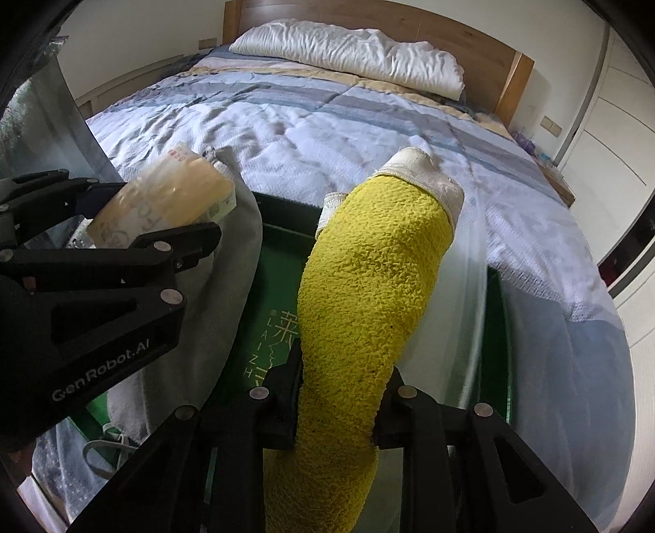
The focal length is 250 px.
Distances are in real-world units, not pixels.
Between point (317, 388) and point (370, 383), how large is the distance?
1.6 cm

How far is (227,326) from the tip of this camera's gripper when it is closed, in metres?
0.061

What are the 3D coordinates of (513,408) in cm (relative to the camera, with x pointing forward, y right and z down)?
(13.4, 13.3, 9.1)

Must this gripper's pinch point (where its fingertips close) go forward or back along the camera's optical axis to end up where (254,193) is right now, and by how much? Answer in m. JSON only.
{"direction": "forward", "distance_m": 0.065}

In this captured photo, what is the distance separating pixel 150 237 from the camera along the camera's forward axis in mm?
76

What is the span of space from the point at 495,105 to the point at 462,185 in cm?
124.4

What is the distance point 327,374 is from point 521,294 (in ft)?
0.755

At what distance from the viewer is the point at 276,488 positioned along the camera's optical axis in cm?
6.1

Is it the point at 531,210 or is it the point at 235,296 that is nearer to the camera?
the point at 235,296

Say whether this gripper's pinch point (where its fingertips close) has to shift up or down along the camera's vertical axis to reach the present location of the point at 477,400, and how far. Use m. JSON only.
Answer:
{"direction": "down", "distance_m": 0.046}

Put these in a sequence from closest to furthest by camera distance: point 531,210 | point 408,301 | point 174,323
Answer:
point 174,323
point 408,301
point 531,210

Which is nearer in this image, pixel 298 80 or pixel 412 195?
pixel 412 195

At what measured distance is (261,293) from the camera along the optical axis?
0.175 meters

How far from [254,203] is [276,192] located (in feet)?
0.239

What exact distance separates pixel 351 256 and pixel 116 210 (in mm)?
112

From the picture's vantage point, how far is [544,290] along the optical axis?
21.3 cm

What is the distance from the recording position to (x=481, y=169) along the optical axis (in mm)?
387

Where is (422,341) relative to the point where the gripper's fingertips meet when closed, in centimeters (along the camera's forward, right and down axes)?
(0.8, 5.1, -0.3)

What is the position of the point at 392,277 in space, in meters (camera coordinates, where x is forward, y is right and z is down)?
(0.087, 0.021, -0.002)

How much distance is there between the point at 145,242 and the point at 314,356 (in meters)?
0.073

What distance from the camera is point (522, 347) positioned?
0.163 metres

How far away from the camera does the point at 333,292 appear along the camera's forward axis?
0.088 m

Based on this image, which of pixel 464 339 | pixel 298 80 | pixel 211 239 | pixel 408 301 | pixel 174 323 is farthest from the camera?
pixel 298 80

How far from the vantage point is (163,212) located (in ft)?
0.302

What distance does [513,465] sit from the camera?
0.043m

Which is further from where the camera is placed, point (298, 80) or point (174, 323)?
point (298, 80)

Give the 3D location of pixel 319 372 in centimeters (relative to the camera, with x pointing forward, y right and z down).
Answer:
(7.8, -0.3, 2.8)
